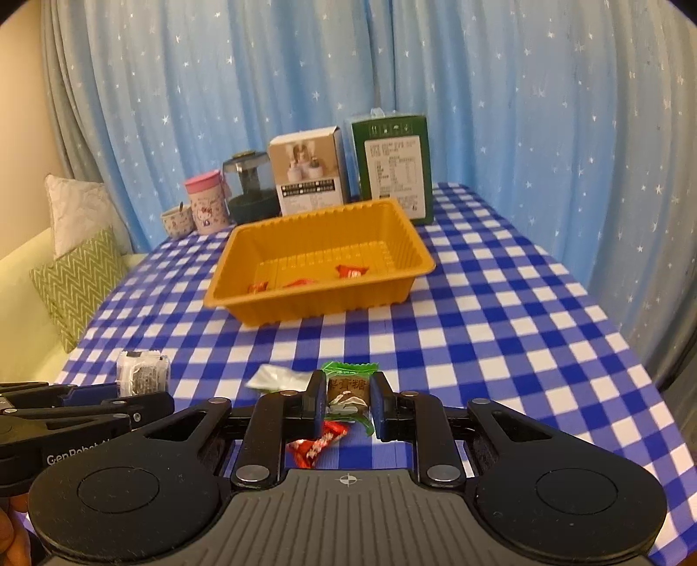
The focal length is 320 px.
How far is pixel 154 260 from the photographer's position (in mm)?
642

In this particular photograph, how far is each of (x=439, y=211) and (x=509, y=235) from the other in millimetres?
170

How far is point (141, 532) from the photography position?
3.5cm

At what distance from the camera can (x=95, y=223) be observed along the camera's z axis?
1.05 meters

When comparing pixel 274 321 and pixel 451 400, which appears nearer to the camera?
pixel 451 400

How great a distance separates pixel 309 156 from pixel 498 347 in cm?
48.2

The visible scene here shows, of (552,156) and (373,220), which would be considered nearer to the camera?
(373,220)

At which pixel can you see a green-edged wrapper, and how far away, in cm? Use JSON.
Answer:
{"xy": [347, 390], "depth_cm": 12.9}

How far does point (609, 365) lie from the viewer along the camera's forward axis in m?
0.26

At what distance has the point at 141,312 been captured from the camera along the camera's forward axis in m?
0.48

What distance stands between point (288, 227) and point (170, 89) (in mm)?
842

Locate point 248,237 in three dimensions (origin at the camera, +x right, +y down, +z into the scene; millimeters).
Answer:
(-163, -106, 513)

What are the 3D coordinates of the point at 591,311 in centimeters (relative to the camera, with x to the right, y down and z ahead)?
(31.0, 1.3, 33.0)

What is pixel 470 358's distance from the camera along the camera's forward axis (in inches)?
12.45

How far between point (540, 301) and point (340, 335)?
0.845 ft

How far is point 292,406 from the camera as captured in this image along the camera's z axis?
0.305 feet

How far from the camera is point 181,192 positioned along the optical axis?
1.04 meters

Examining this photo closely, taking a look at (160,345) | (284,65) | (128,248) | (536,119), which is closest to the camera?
(160,345)
